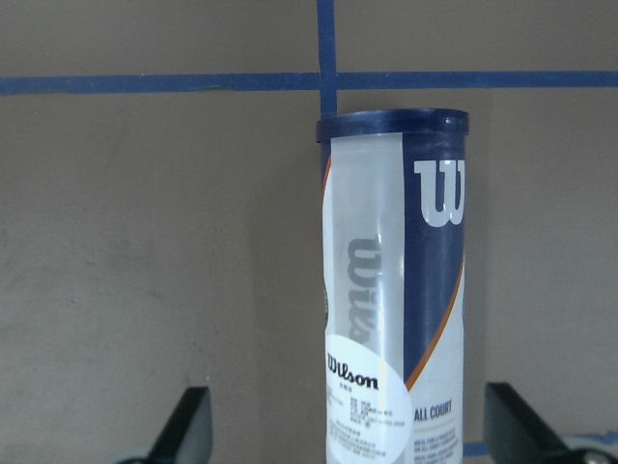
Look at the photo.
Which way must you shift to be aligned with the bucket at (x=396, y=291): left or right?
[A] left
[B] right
[B]

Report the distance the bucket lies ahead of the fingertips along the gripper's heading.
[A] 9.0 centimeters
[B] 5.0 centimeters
[B]

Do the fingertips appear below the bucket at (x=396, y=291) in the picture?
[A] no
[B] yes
[B]

